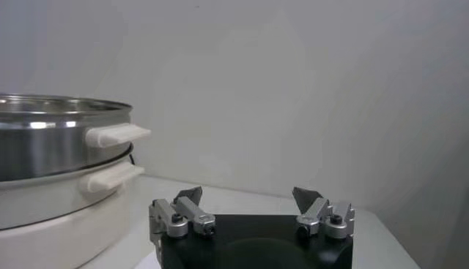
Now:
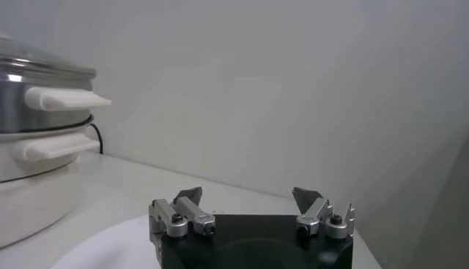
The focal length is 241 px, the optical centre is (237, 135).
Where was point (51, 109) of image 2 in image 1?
[106, 145]
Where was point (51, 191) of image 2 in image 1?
[107, 216]
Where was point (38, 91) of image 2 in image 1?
[95, 132]
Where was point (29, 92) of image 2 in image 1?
[88, 134]
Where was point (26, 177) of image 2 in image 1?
[89, 206]
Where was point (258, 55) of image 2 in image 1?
[275, 69]
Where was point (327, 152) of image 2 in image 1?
[352, 155]
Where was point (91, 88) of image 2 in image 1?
[130, 120]
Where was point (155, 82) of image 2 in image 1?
[180, 103]
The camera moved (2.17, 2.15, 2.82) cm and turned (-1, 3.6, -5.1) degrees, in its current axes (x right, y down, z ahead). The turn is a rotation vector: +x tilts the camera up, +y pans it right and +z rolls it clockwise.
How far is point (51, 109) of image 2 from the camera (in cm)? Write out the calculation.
Match in image 1: (106, 145)
Lens distortion: small
Corrected for the turn = (106, 145) rotated by (1, -3.6, 5.1) degrees = (86, 128)
Shift in x = 86 - 51 = 35 px
Pixels from centre = 86 - 237 = -151 px
Depth = (focal length * move right - pixels from centre * move ahead) / shift = (241 * 2.17 - (-151) * 2.82) / 35 = (522.97 - (-425.82)) / 35 = 948.79 / 35 = 27.1 cm
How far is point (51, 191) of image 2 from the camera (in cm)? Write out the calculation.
Match in image 1: (107, 216)
Lens distortion: small
Corrected for the turn = (107, 216) rotated by (1, -3.6, 5.1) degrees = (81, 201)
Shift in x = 81 - 51 = 30 px
Pixels from centre = 81 - 237 = -156 px
Depth = (focal length * move right - pixels from centre * move ahead) / shift = (241 * 2.17 - (-156) * 2.82) / 30 = (522.97 - (-439.92)) / 30 = 962.89 / 30 = 32.1 cm
